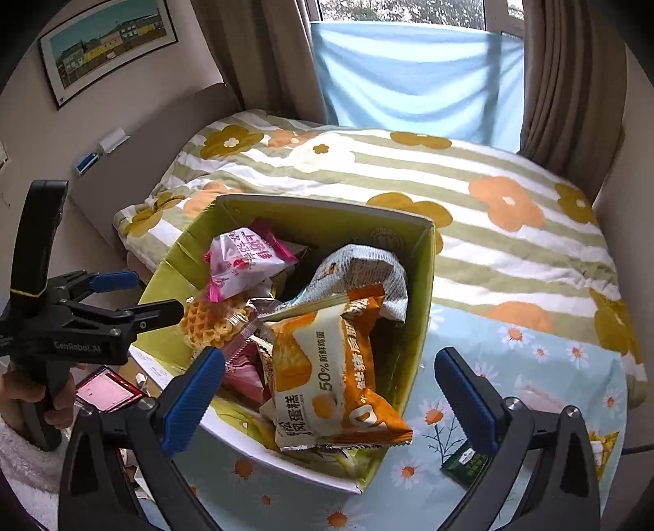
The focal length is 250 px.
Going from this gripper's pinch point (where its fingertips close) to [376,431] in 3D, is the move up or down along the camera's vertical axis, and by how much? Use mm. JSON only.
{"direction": "down", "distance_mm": 57}

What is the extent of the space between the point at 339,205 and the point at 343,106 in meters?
1.286

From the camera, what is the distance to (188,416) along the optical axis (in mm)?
72

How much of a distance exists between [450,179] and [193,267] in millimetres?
802

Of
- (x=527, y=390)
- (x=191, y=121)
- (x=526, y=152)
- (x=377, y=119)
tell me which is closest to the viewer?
(x=527, y=390)

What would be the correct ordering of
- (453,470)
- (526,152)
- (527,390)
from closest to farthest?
(453,470) → (527,390) → (526,152)

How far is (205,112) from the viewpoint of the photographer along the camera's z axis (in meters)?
1.048

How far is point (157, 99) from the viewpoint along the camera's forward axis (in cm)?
79.4

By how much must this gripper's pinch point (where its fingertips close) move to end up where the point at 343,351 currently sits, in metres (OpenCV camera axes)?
(0.008, 0.007, 0.018)

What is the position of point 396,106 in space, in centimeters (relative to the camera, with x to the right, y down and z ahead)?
(36.6, -91.8, 107.5)

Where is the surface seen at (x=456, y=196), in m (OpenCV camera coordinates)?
(0.407, -0.260, 0.687)

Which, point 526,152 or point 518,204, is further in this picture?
point 526,152

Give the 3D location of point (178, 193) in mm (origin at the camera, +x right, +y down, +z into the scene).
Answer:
(-608, -346, 848)

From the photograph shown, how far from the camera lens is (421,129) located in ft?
3.668

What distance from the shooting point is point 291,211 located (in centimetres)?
30.1

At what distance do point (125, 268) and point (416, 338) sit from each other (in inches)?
47.90

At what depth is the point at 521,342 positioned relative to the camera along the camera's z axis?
267 mm

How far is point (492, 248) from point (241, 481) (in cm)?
73.3

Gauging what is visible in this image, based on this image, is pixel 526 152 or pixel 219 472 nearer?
pixel 219 472

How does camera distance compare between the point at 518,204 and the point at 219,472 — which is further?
the point at 518,204

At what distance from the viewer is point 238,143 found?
1.015 meters

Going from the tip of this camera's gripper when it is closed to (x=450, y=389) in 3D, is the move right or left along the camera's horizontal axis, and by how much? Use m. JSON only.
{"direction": "right", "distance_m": 0.052}

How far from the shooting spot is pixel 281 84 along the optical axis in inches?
44.37

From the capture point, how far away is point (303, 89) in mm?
1089

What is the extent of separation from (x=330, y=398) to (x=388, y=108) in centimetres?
141.7

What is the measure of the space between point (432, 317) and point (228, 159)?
1.023m

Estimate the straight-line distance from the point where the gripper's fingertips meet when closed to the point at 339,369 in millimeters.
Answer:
24
